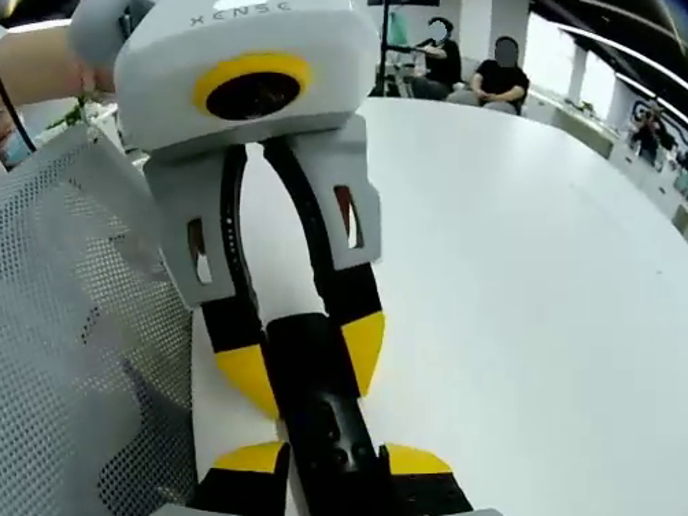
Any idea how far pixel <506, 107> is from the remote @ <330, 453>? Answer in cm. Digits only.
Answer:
218.1
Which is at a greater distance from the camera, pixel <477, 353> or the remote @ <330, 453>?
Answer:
pixel <477, 353>
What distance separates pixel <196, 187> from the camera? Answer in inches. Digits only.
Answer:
3.9
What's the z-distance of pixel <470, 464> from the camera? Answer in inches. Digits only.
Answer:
4.4
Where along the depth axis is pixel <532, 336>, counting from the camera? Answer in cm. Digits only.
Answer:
16.8
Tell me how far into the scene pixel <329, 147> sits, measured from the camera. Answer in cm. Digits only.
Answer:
11.0
